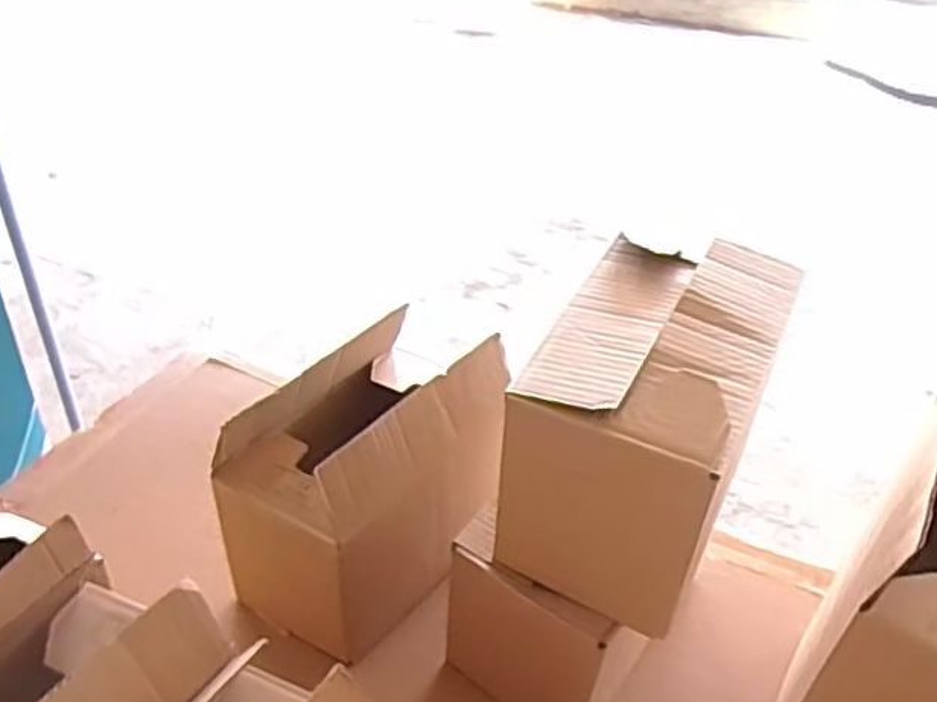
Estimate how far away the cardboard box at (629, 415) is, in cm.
60.2
